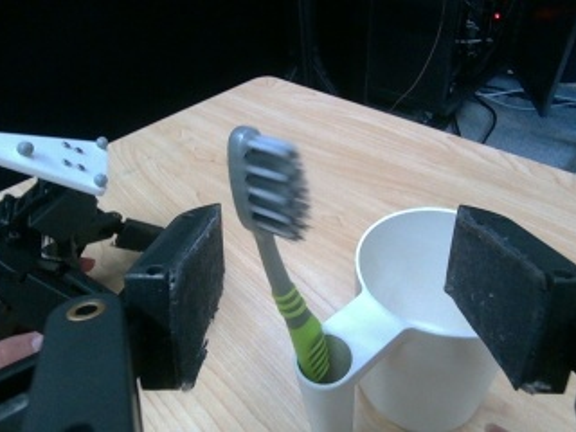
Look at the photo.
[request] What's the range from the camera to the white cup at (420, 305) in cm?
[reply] The white cup at (420, 305) lies at roughly 22.6 centimetres from the camera.
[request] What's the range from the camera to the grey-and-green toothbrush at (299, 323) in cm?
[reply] The grey-and-green toothbrush at (299, 323) lies at roughly 12.3 centimetres from the camera.
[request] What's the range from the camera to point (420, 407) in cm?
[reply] Point (420, 407) lies at roughly 17.8 centimetres from the camera.
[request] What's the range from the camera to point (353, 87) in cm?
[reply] Point (353, 87) lies at roughly 172.3 centimetres from the camera.
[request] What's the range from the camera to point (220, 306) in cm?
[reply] Point (220, 306) lies at roughly 28.9 centimetres from the camera.
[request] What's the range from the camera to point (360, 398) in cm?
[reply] Point (360, 398) lies at roughly 22.1 centimetres from the camera.
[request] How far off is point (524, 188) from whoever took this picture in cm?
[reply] The scene depth at point (524, 188) is 34.7 centimetres.
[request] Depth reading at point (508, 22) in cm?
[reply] The picture puts point (508, 22) at a depth of 165.7 centimetres.
